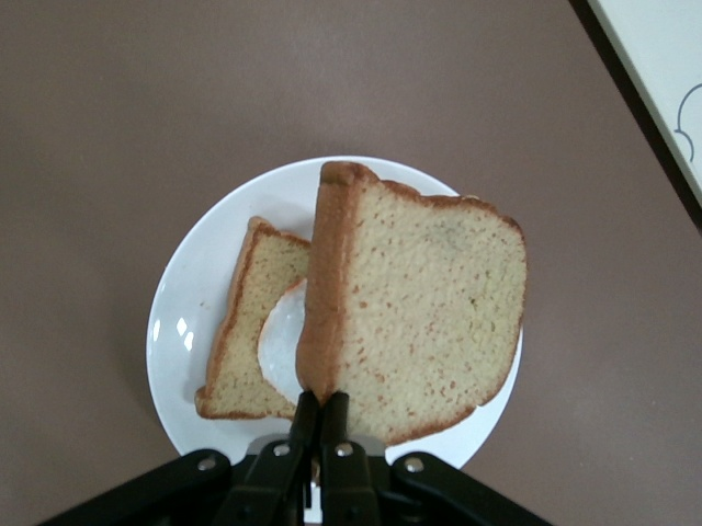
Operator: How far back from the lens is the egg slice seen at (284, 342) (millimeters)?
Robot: Roughly 244 millimetres.
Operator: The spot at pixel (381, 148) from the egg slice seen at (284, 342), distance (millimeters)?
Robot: Roughly 136 millimetres in a straight line.
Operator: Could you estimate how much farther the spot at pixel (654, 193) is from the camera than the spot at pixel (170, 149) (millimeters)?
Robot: It's 68 millimetres deeper.
